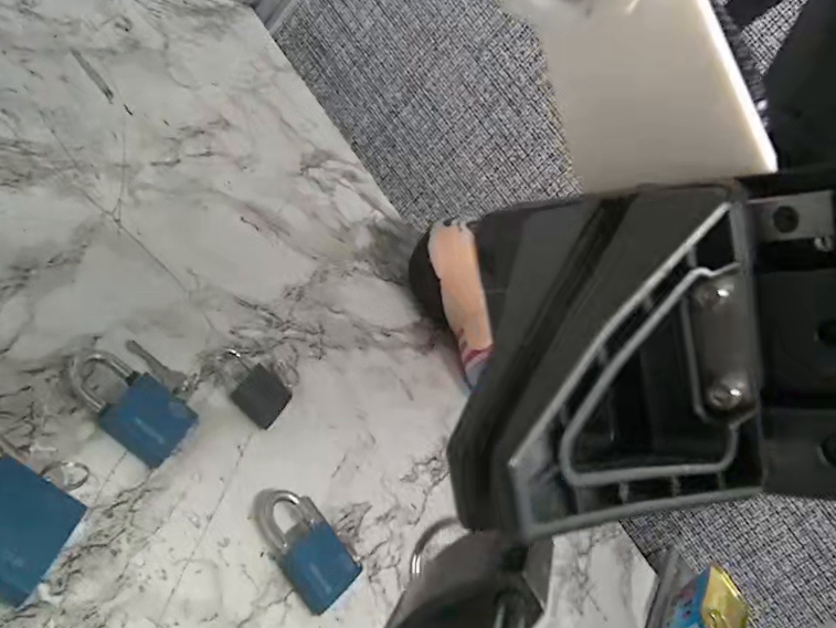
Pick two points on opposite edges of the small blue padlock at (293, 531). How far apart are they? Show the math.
Actual size: about 6.6 cm
Edge pixels: (264, 491), (340, 595)
Size in pixels = sqrt((340 - 264)^2 + (595 - 491)^2) = 129 px
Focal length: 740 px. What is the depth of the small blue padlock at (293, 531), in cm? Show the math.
Depth = focal length * actual size / size in pixels = 740 * 6.6 / 129 = 37.9 cm
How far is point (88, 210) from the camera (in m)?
0.44
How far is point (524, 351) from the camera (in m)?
0.14
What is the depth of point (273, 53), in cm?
77.2
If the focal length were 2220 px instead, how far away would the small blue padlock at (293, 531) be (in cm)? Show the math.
Depth = focal length * actual size / size in pixels = 2220 * 6.6 / 129 = 113.6 cm
